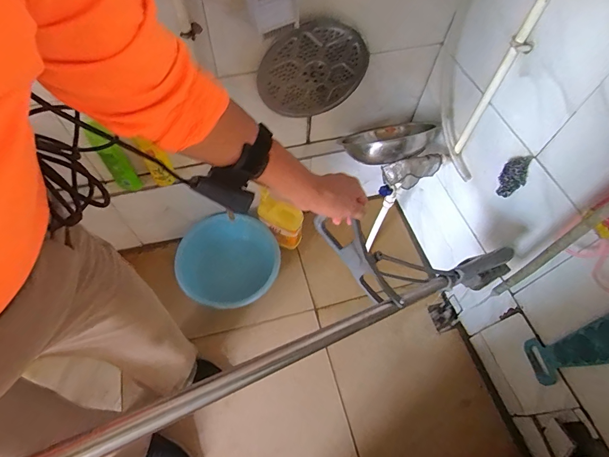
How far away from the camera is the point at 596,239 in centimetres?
68.0

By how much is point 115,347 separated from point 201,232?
2.393ft

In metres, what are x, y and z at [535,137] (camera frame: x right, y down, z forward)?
(0.486, -0.191, 0.769)

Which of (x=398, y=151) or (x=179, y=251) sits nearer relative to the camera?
(x=398, y=151)

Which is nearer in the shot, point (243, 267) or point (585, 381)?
point (585, 381)

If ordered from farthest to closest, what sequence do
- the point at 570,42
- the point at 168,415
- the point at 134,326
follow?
the point at 570,42, the point at 134,326, the point at 168,415

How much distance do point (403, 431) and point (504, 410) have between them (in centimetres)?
29.4

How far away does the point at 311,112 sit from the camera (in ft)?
3.315

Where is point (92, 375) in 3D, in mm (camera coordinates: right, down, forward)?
(-620, 431, 1071)

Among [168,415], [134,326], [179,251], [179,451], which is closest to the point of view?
[168,415]

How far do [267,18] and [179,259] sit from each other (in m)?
0.774

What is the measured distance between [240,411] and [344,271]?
2.032 feet

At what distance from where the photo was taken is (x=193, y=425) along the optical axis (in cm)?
99.2

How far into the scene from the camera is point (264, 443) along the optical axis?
993 millimetres

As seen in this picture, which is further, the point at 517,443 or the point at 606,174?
the point at 517,443

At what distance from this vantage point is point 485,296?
3.306 feet

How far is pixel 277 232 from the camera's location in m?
1.238

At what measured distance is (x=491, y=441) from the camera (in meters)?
1.015

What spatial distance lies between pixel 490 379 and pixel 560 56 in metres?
0.875

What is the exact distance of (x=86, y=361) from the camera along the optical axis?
107.9cm

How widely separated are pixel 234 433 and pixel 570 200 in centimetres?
98.0

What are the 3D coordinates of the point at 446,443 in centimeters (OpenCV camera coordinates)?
(39.9, 60.6, 102.9)

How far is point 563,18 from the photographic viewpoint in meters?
0.649
